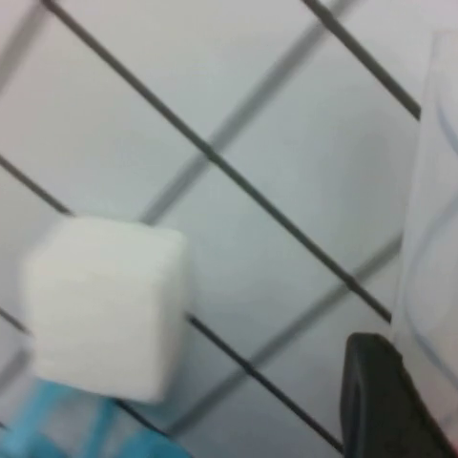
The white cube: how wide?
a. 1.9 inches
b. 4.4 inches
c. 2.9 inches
a
